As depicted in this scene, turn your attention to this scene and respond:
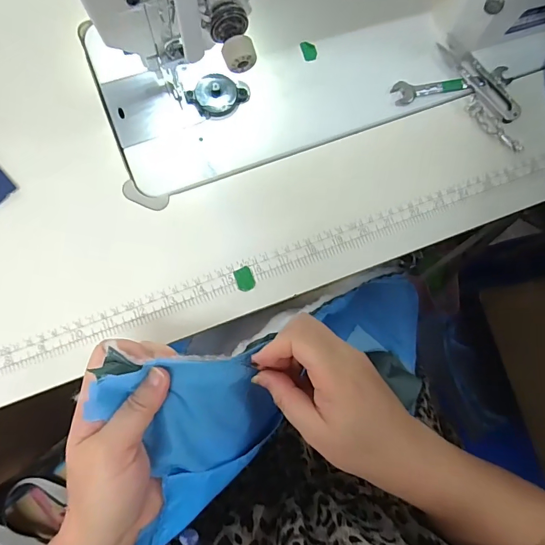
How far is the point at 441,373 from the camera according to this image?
759 millimetres

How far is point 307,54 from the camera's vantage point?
374 millimetres

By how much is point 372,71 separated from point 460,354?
2.020ft

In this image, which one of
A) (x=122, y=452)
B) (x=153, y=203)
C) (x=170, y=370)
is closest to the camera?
(x=122, y=452)

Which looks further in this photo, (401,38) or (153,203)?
(401,38)

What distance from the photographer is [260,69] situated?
36.8cm

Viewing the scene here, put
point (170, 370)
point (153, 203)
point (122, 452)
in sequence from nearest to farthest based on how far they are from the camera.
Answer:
point (122, 452)
point (170, 370)
point (153, 203)

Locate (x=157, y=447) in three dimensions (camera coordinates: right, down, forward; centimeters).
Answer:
(-7.4, 11.2, 25.1)

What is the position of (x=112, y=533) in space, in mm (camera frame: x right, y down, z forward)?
(-91, 148, 222)

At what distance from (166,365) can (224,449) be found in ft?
0.249

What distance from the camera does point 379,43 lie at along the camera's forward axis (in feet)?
1.249

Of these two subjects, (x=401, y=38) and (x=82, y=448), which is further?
(x=401, y=38)

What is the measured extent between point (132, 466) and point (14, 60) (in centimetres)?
37.0

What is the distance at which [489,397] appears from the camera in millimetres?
766

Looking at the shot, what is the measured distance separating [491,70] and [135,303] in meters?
0.406

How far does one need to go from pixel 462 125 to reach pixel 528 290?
29.5 centimetres

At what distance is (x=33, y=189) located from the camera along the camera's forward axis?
13.13 inches

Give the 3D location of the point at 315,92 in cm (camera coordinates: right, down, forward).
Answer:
(4.1, -17.1, 37.1)

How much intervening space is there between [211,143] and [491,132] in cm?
26.6

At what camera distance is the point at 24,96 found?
353mm

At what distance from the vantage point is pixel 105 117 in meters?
0.351

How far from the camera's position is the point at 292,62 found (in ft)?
1.225

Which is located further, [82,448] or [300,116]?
[300,116]
